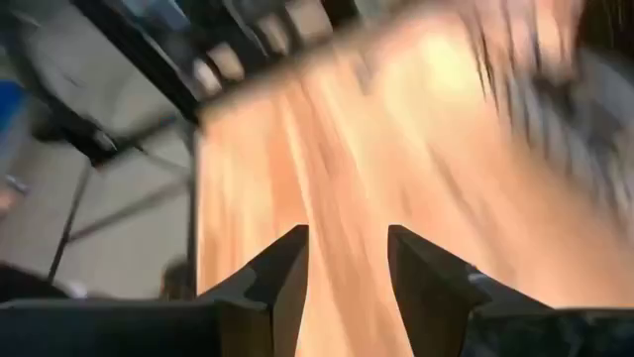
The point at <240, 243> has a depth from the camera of 468 mm.
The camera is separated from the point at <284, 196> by 485 mm.
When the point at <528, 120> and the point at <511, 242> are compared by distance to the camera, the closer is the point at <511, 242>.
